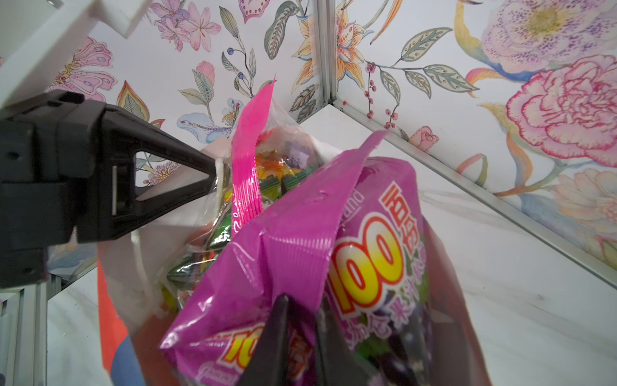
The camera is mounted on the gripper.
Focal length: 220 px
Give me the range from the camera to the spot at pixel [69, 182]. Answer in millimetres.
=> Close to 84 mm.
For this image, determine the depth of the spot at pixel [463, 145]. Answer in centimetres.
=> The spot at pixel [463, 145] sits about 40.9 cm away.
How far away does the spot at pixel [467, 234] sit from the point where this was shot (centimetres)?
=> Roughly 36.6 cm from the viewpoint.
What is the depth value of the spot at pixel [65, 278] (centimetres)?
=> I'd estimate 44.3 cm.
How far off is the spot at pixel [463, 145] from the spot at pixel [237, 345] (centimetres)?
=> roughly 46.9 cm
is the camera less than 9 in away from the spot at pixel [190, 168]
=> yes
